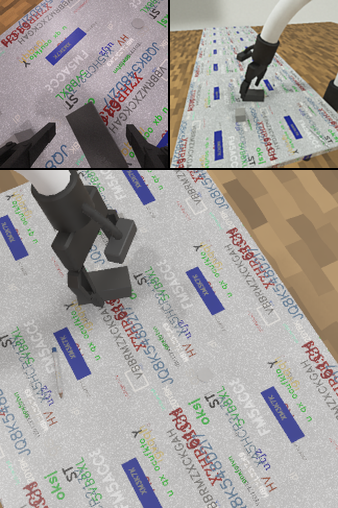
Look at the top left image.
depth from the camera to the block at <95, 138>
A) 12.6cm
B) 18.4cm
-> A
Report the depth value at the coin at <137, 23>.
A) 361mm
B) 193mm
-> B
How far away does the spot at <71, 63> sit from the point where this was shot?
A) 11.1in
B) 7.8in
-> B
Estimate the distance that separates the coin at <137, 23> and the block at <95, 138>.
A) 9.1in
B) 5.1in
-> A
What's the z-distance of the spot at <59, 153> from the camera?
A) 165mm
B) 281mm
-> A
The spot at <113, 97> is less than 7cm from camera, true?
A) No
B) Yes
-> A
